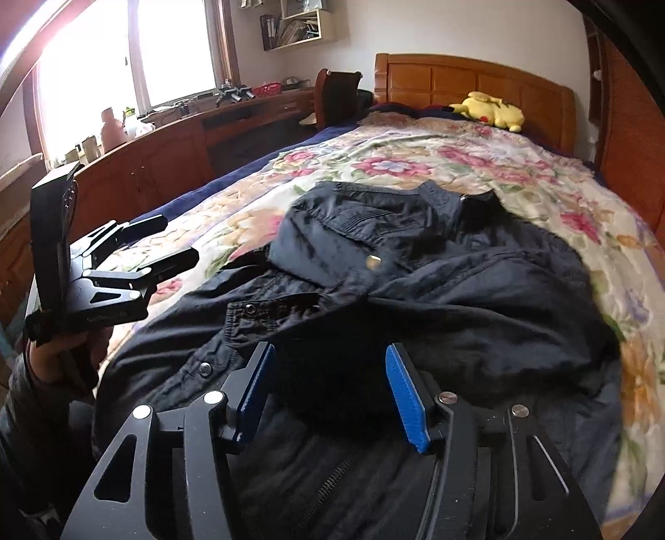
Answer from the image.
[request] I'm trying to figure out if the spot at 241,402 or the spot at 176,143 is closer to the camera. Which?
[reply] the spot at 241,402
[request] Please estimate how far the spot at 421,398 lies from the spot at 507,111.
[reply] 1687 mm
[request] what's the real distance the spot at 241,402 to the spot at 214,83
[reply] 2053 mm
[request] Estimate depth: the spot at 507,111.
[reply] 963 mm
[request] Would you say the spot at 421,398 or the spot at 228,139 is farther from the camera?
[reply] the spot at 228,139
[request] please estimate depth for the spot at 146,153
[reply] 750 mm
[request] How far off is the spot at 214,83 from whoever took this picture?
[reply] 1271 mm
